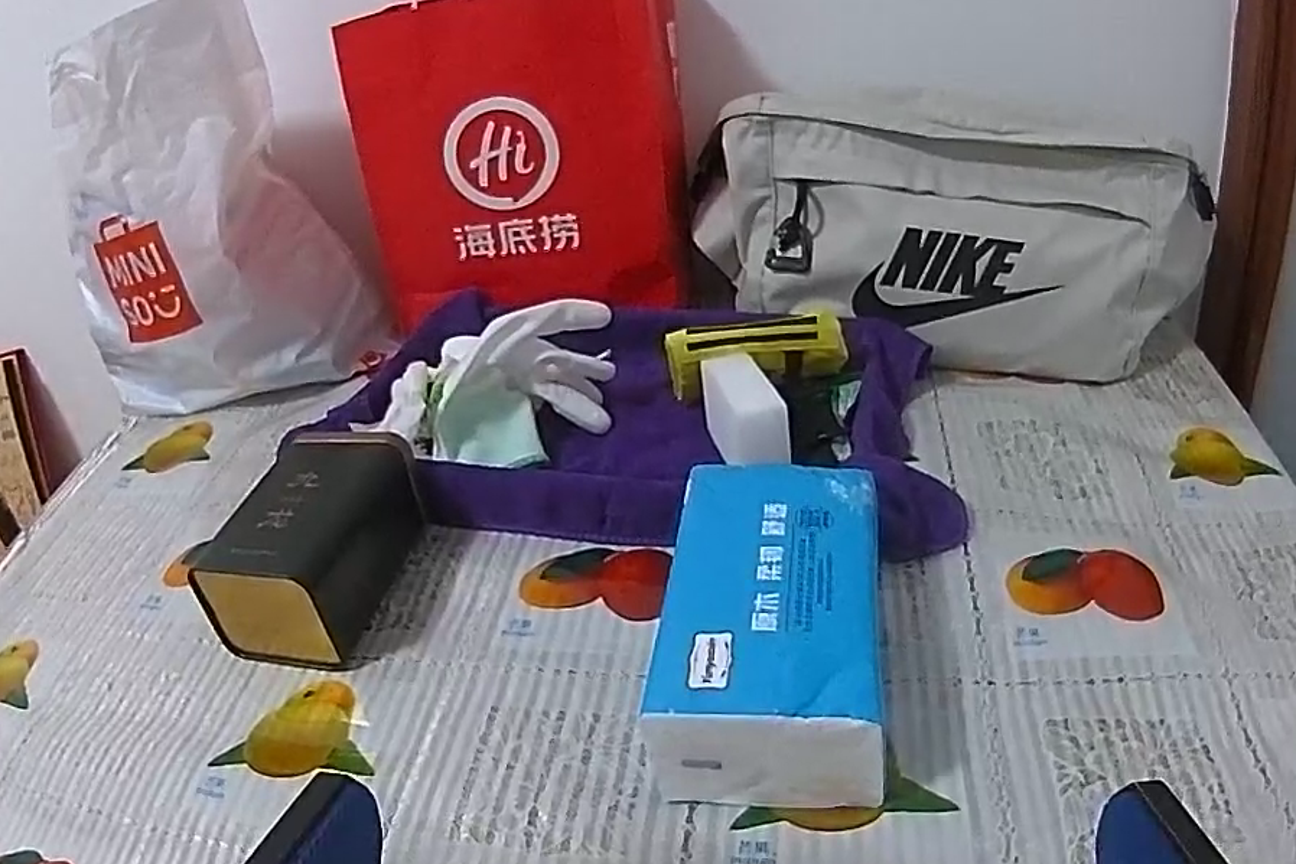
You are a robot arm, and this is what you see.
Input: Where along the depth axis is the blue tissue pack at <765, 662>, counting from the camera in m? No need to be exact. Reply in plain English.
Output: Around 0.33 m.
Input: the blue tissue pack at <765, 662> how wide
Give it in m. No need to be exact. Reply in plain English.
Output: Roughly 0.09 m.
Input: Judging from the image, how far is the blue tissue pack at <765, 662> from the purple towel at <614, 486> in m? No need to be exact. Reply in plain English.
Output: About 0.17 m, straight-line.
